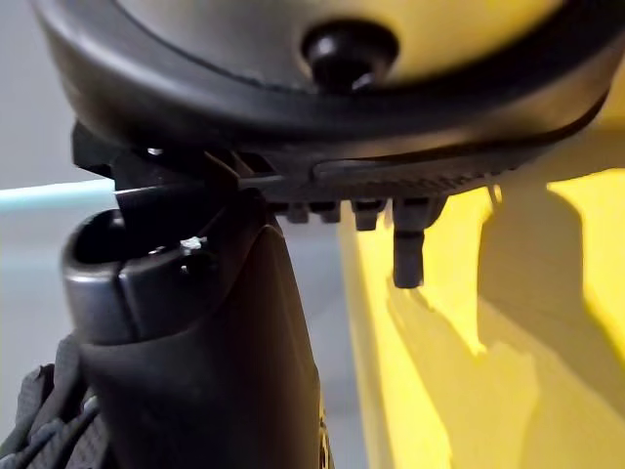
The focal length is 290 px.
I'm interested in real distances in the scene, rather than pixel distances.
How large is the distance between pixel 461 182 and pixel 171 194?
2.63 inches

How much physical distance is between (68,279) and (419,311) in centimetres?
19.3

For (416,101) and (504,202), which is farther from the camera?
(504,202)

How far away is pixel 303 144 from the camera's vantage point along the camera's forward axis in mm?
57

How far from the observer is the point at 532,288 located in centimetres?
10.4

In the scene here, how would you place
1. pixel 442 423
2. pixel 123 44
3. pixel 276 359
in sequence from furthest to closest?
pixel 442 423 > pixel 276 359 > pixel 123 44

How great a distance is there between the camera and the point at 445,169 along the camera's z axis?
2.56 inches

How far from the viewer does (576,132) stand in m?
0.061

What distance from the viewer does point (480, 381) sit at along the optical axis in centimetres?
14.1

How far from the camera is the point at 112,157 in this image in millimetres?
65

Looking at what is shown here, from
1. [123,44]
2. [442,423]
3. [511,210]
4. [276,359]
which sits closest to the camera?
[123,44]

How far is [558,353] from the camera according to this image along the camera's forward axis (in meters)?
0.097

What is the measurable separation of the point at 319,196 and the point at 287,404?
5.3 cm

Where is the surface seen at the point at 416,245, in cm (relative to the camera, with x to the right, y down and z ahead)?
(3.9, 0.3, 11.6)

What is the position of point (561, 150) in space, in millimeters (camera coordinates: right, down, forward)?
(74, -27, 90)

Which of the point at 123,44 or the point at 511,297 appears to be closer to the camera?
the point at 123,44

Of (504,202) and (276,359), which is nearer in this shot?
(276,359)

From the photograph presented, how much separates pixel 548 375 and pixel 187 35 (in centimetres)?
13.8

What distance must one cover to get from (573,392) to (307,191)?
0.105 meters

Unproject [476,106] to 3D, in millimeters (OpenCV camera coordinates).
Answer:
(28, -23, 52)

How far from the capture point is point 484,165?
6.3 centimetres

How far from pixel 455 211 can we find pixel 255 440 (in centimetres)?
12.7

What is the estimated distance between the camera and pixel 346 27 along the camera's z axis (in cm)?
4.4
